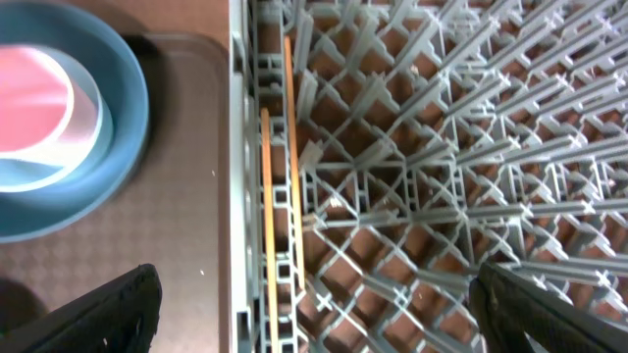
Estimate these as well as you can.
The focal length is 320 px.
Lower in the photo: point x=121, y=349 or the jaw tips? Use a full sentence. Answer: Point x=121, y=349 is lower in the photo.
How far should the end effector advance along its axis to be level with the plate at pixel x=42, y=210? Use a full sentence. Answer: Ignoring sideways offset, the plate at pixel x=42, y=210 is ahead of the fingertips along the gripper's pointing direction by 16.1 centimetres.
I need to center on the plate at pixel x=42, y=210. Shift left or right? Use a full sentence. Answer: The lateral correction needed for the plate at pixel x=42, y=210 is to the left.
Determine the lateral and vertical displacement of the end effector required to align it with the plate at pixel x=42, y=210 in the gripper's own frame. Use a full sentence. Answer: The gripper should go 23.3 centimetres to the left and 7.0 centimetres down.
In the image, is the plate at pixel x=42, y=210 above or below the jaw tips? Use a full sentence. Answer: The plate at pixel x=42, y=210 appears above the jaw tips in the image.
